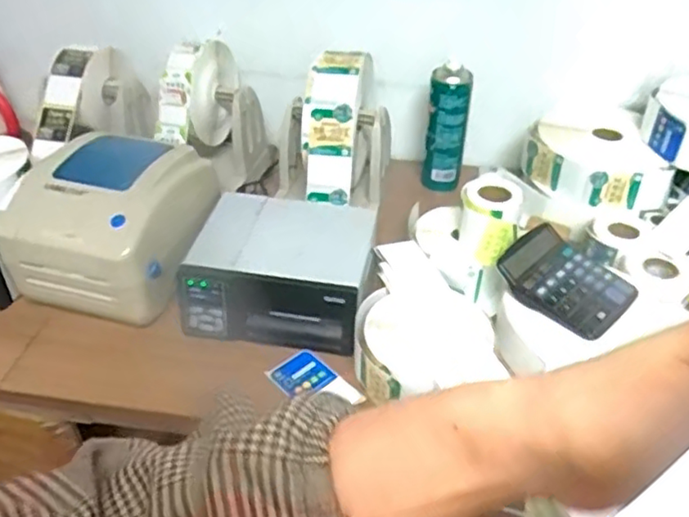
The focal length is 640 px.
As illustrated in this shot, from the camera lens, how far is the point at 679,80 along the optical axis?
98.2cm

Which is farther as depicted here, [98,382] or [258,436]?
[98,382]

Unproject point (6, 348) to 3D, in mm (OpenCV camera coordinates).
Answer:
(-419, 111, 799)

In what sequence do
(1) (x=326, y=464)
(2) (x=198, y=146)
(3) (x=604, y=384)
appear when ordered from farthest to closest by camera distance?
(2) (x=198, y=146) > (1) (x=326, y=464) > (3) (x=604, y=384)

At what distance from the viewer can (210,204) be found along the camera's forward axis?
0.871 m

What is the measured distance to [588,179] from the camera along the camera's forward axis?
3.091 feet

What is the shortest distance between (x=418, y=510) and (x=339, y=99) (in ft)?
2.481

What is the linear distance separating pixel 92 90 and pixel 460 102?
0.587m

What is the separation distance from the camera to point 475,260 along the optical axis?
0.852m

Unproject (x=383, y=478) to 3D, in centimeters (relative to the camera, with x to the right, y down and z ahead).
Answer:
(1.4, 8.0, 23.4)

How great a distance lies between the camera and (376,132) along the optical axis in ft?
3.186

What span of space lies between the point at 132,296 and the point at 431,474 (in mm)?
622

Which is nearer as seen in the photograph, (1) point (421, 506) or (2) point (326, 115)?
(1) point (421, 506)

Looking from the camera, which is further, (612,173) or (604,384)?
(612,173)

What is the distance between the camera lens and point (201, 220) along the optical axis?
86.5 centimetres

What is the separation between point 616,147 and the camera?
965 mm

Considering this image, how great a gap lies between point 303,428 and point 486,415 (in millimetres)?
71

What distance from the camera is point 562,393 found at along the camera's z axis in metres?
0.203

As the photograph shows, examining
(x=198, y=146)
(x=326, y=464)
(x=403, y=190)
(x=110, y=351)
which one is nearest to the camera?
(x=326, y=464)

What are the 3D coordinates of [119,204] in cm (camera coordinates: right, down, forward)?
(-26.4, -6.3, 75.6)

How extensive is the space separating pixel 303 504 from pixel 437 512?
4.9 centimetres

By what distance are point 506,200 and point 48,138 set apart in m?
0.684

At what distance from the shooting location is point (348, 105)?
89.4 centimetres
